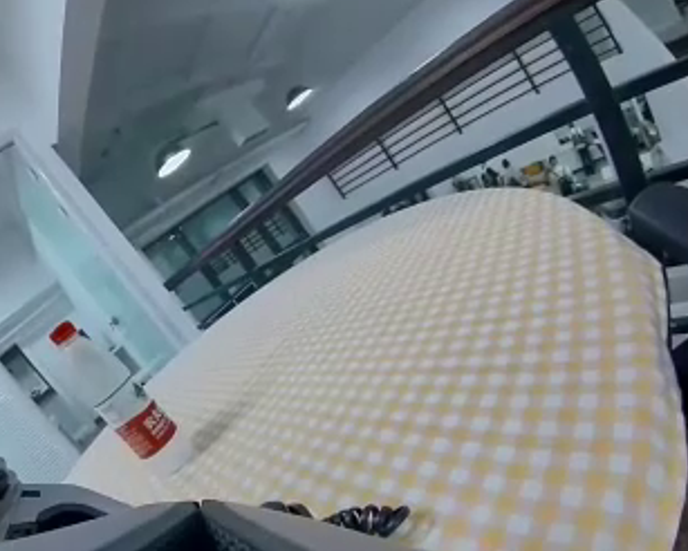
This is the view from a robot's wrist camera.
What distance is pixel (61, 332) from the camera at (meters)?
Looks like 0.28 meters.
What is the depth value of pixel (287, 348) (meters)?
About 0.48 meters from the camera.
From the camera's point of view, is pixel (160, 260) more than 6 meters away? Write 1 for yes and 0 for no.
0
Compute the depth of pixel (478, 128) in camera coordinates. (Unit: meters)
Close to 6.05 meters.
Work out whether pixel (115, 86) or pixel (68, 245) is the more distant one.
Pixel (115, 86) is farther.
